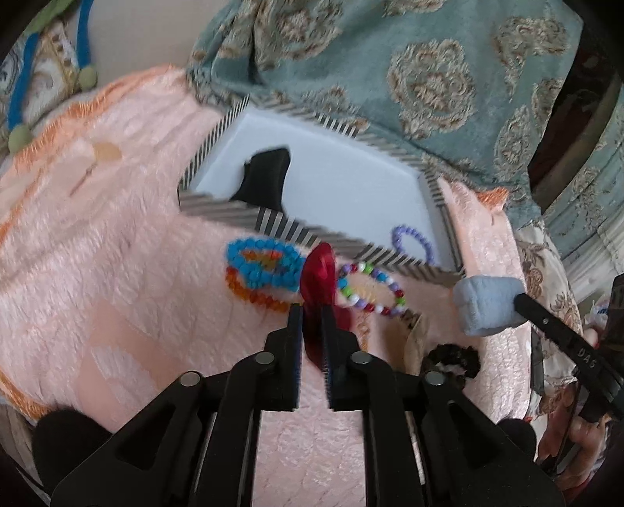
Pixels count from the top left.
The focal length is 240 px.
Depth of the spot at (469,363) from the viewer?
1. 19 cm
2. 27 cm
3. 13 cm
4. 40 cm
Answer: 1. 19 cm
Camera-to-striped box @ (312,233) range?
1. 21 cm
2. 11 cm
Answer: 1. 21 cm
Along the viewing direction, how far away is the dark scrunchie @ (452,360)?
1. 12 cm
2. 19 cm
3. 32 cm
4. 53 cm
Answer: 2. 19 cm
